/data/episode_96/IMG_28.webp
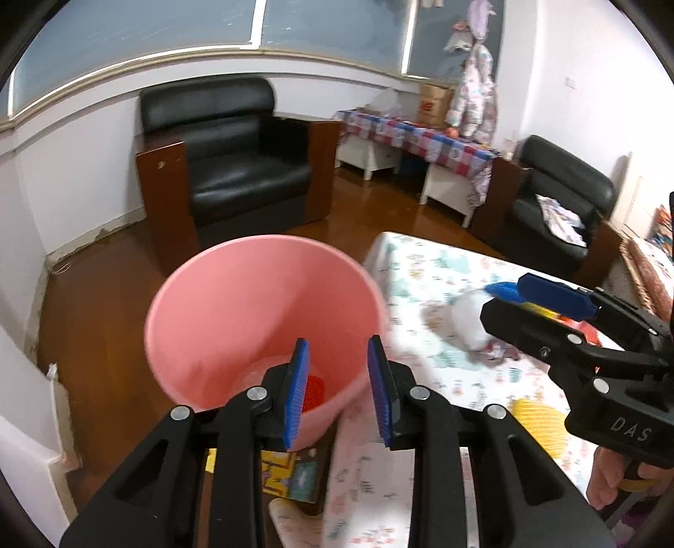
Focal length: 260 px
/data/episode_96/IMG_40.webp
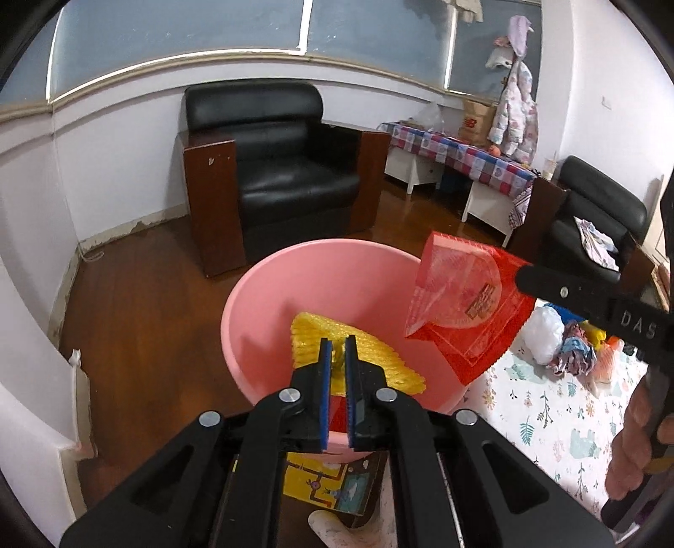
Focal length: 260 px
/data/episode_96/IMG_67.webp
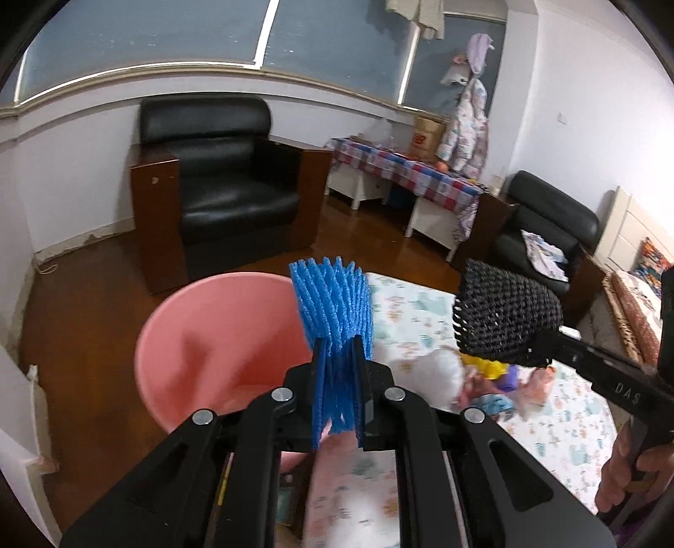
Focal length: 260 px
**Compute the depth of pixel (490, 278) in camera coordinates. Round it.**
18 cm

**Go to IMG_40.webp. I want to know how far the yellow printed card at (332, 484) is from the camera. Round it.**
28 cm

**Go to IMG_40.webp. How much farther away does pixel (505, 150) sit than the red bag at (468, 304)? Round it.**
129 cm

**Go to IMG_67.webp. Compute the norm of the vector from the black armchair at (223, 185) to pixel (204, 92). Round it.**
69 cm

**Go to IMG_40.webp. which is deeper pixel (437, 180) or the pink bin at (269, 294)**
pixel (437, 180)

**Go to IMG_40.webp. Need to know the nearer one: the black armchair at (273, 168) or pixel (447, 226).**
the black armchair at (273, 168)

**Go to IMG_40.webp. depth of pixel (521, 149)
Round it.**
143 cm

